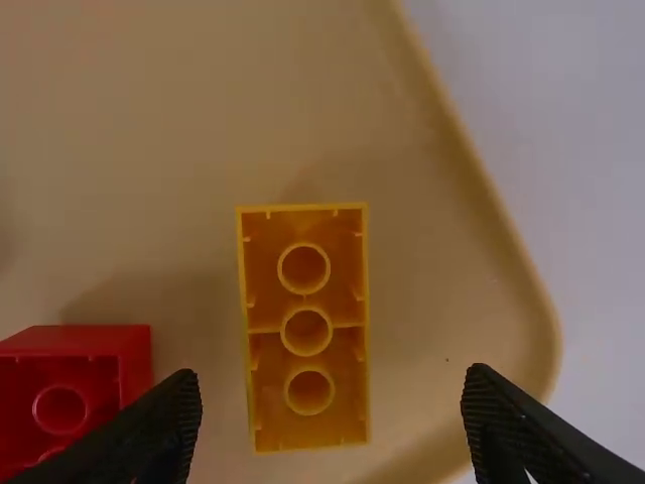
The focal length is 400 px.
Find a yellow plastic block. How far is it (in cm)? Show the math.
Position in the image: (300, 252)
Endpoints: (301, 206), (307, 448)
Apparent size = sqrt((307 - 301)^2 + (448 - 206)^2) = 242 px
Physical size: about 6.3 cm
Distance from the camera = focal length * physical size / apparent size = 400 * 6.3 / 242 = 10.4 cm
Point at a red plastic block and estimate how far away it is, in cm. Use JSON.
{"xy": [68, 377], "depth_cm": 9.7}
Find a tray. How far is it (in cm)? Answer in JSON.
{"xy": [153, 116], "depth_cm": 11.2}
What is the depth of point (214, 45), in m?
0.112
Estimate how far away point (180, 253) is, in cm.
11.7
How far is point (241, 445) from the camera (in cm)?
12.5
